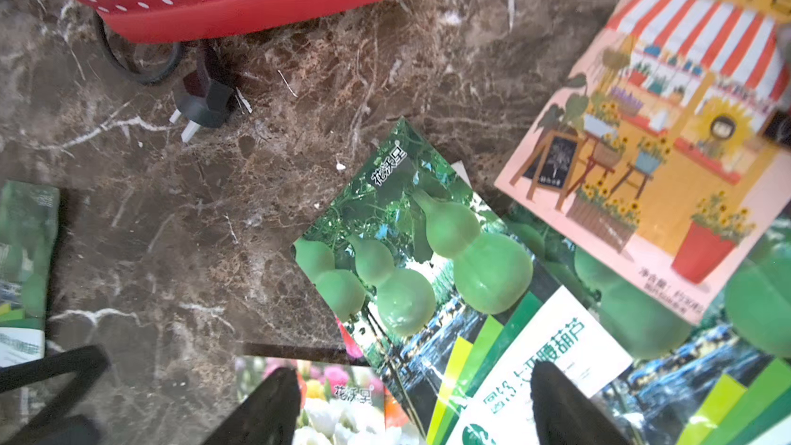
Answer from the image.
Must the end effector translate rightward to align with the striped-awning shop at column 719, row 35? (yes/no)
yes

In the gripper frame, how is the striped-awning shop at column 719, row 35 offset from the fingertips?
right 14.9 centimeters, then up 8.6 centimeters, then forward 11.1 centimeters

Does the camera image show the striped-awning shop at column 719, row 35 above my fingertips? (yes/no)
yes

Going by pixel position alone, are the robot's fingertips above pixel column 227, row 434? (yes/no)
yes

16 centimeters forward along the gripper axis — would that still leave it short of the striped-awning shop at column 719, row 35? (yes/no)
no

